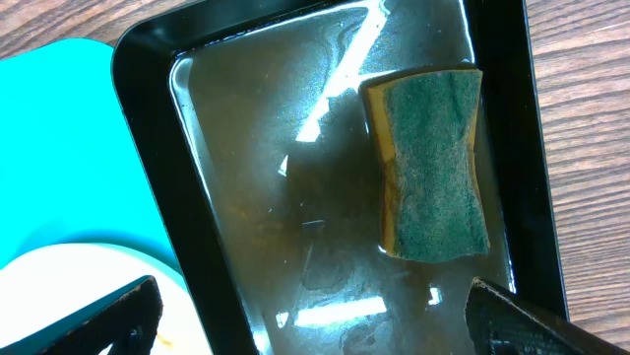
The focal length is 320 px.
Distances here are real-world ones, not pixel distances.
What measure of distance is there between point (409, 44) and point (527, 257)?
5.22 inches

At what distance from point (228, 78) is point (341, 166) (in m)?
0.08

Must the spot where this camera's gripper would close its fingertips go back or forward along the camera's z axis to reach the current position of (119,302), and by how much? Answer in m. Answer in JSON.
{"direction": "back", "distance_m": 0.019}

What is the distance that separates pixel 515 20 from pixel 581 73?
2.67 inches

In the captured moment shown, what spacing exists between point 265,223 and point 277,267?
31mm

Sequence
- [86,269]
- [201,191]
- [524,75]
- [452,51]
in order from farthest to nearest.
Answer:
[86,269]
[201,191]
[452,51]
[524,75]

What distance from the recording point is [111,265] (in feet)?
0.70

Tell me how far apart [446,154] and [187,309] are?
0.637 ft

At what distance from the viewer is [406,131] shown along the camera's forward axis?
156 millimetres

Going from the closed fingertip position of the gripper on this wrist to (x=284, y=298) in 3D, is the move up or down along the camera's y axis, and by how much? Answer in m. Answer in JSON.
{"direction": "down", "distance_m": 0.046}

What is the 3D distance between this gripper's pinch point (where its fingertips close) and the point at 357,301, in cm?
12.5

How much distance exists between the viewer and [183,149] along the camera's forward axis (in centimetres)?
19.3

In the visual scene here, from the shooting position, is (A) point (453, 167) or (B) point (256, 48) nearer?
(A) point (453, 167)

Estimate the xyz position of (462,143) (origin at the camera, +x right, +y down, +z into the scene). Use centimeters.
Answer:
(7.3, -1.6, 15.5)

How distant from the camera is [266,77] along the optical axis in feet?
0.61

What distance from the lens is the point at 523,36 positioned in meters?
0.13

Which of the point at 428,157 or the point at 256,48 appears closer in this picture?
the point at 428,157

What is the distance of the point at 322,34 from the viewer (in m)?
0.18

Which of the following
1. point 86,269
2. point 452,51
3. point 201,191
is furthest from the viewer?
point 86,269

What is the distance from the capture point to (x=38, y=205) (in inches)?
8.77

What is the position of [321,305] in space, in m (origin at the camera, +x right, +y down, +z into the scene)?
(0.006, 0.085, 0.210)

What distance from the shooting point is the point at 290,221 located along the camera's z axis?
201 mm

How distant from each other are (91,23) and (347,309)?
24.2 cm

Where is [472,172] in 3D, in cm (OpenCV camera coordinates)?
(8.1, -0.2, 16.1)

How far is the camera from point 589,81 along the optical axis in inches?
6.63

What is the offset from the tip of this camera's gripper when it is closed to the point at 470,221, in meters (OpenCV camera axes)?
(0.080, -0.012, 0.066)

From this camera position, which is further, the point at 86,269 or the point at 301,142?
the point at 86,269
